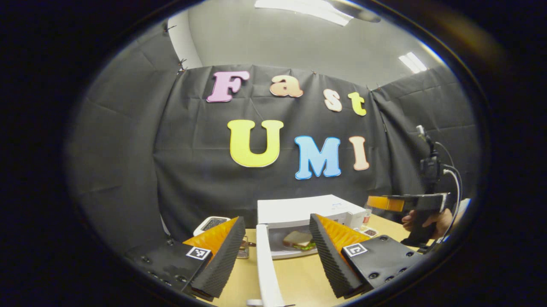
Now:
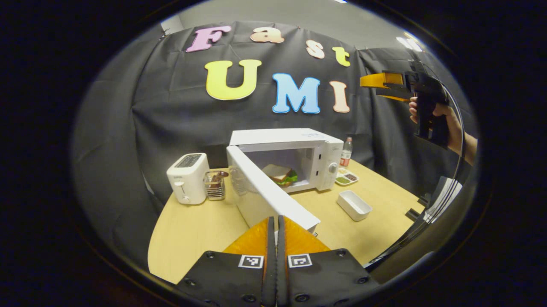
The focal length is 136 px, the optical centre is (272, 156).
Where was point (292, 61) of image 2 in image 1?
[312, 118]
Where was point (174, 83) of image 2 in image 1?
[197, 140]
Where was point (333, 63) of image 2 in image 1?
[351, 114]
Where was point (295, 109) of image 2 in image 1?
[317, 174]
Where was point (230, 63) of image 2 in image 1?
[253, 123]
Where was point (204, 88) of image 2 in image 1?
[228, 151]
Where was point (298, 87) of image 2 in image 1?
[319, 150]
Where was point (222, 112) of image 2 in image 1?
[247, 178]
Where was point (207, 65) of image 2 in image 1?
[229, 124]
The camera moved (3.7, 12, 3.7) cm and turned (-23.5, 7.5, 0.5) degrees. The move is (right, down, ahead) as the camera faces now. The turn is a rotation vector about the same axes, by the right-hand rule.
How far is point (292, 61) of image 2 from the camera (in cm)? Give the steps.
Match in image 1: (312, 118)
Lens distortion: too large to triangulate
Estimated depth ≈ 75.4 cm
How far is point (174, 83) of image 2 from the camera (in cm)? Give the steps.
Match in image 1: (197, 140)
Lens distortion: too large to triangulate
Estimated depth ≈ 54.8 cm
